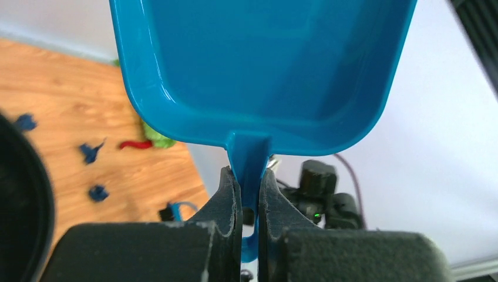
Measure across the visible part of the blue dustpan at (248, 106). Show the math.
True size ≈ 11.2 cm
Endpoints: (134, 106), (383, 106)
Size in the image = 383 − 134 = 249 px
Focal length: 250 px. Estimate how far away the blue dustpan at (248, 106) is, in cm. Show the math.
Depth = focal length × true size ÷ size in the image = 250 × 11.2 ÷ 249 = 11.2 cm
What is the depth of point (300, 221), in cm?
7.7
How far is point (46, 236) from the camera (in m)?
0.211
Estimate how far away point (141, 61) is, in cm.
11.9
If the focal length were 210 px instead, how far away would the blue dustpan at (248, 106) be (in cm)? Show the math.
Depth = focal length × true size ÷ size in the image = 210 × 11.2 ÷ 249 = 9.4 cm
